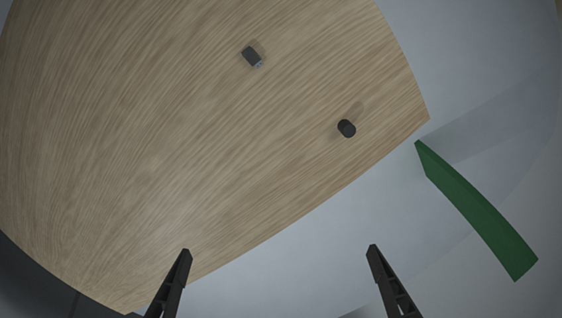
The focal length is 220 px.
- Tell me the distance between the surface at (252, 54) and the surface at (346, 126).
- Roughly 208 millimeters
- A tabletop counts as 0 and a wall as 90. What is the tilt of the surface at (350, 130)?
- Roughly 0 deg
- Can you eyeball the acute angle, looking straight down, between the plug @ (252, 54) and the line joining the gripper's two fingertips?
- Roughly 52 deg
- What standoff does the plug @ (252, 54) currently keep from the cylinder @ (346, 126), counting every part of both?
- Roughly 180 millimeters
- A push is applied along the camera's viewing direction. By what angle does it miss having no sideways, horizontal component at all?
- Roughly 32 deg
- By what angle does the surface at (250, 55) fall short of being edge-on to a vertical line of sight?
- Roughly 90 deg
